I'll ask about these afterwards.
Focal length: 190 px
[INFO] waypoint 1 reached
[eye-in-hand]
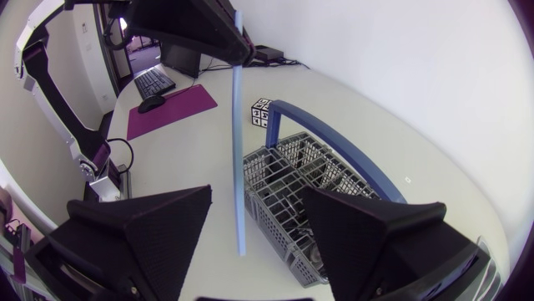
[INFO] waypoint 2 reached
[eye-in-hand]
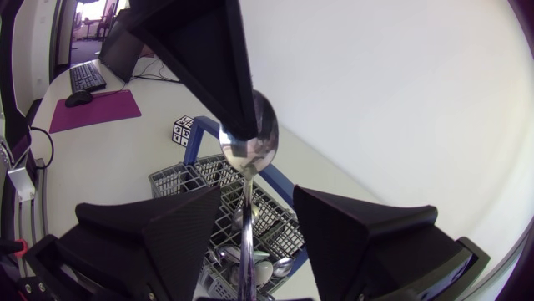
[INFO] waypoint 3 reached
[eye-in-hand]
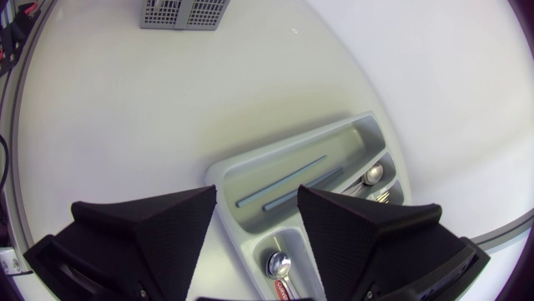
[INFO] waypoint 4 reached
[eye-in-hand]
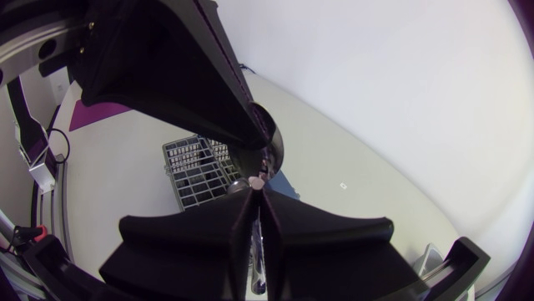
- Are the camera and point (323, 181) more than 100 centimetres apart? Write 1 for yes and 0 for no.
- 0
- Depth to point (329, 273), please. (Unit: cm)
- 3.2 centimetres.
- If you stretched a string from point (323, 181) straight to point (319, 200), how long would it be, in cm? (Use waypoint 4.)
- 6.1 centimetres.
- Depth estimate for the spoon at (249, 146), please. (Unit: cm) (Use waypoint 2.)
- 10.3 centimetres.
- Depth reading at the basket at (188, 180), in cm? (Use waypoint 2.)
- 25.8 centimetres.
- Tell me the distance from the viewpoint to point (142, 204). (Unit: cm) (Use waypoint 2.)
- 6.2 centimetres.
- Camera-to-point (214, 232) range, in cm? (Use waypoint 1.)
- 31.8 centimetres.
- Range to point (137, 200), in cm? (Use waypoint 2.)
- 31.0 centimetres.
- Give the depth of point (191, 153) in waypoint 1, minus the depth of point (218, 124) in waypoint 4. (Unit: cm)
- 39.7 centimetres.
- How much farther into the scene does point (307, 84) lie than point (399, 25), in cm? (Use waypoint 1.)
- 35.2 centimetres.
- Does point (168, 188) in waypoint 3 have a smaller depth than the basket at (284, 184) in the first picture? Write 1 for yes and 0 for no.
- 1
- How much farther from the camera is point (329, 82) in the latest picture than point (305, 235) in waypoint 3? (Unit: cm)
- 49.4 centimetres.
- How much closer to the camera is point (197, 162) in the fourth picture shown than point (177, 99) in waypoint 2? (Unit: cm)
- 46.7 centimetres.
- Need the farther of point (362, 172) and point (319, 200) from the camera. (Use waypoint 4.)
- Point (362, 172).
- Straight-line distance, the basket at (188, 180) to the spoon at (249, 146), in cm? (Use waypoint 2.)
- 19.1 centimetres.
